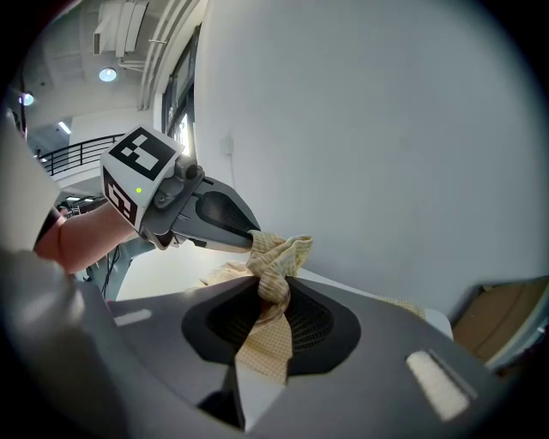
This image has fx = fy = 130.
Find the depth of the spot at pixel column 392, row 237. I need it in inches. Around 11.6 in.
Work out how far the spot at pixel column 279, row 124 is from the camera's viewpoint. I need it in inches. Approximately 16.3 in.
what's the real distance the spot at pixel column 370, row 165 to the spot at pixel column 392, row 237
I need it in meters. Close to 0.216 m.
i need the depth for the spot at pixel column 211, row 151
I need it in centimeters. Roughly 71.5 cm from the viewpoint.
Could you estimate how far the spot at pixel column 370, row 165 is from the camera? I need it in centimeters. Roughly 28.8 cm.
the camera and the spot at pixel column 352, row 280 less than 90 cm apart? Yes
